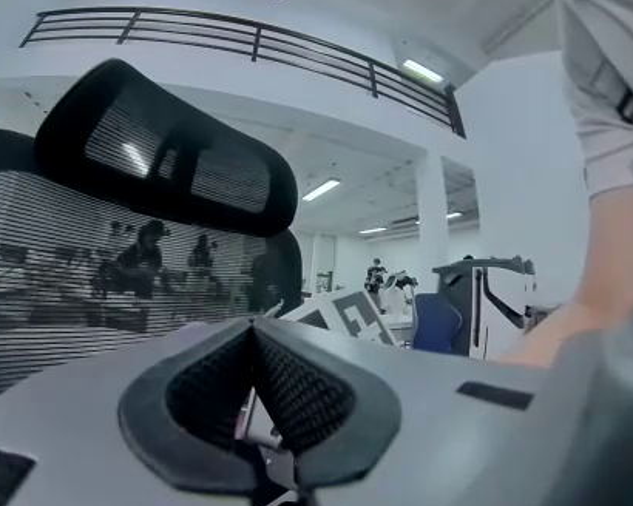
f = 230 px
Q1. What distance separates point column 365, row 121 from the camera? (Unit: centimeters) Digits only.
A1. 195.9

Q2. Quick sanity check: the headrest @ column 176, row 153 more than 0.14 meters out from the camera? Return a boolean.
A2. True

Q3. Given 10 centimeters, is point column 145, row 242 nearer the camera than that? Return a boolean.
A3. False

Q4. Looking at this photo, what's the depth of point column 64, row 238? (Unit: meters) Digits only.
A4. 0.125

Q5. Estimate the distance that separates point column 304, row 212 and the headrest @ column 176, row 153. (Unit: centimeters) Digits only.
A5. 450.9

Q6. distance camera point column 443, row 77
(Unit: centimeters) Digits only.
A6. 320.3

